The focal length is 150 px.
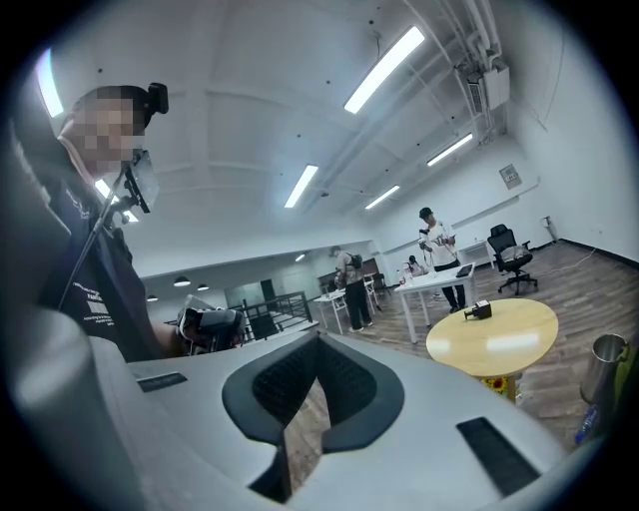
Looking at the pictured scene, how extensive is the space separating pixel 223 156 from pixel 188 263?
2656 millimetres

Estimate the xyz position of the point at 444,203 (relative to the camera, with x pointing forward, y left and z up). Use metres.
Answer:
(3.881, -4.063, 1.638)

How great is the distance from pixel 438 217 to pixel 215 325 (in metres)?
5.88

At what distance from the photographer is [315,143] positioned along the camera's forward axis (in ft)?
9.14

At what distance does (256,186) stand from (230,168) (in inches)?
32.28

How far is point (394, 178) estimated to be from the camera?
3.90 metres

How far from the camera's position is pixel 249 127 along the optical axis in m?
2.09

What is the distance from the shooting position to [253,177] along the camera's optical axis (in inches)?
130.75

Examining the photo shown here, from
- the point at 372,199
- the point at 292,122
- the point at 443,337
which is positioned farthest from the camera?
the point at 372,199

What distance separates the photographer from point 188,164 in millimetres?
2281

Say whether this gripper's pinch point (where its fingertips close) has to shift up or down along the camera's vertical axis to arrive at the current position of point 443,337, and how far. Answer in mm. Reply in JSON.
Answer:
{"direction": "down", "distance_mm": 369}

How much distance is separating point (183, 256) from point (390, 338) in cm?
479.2

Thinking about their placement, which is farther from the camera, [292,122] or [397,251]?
[397,251]

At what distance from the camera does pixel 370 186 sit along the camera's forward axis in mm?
4571

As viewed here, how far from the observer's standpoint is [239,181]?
10.867 ft

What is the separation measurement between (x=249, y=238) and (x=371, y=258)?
205.15 inches

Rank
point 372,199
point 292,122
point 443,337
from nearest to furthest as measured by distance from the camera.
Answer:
point 443,337 < point 292,122 < point 372,199

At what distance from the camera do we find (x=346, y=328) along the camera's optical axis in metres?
3.18

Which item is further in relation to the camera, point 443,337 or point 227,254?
point 227,254

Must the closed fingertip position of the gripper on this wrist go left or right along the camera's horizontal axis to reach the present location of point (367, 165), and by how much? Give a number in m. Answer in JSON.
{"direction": "right", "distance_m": 1.340}

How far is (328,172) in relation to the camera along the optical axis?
3.60 meters

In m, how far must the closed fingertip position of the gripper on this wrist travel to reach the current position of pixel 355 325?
3.20

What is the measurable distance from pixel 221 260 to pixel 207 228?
97.7cm

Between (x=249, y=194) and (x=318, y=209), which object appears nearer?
(x=249, y=194)

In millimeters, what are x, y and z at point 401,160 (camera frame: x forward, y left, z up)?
(3512, -2340, 2628)

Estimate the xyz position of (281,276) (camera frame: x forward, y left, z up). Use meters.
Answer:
(8.489, 2.128, -1.317)

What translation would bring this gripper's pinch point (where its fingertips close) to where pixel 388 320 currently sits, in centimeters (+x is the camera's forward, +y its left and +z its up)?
(273.3, -148.4, -134.4)
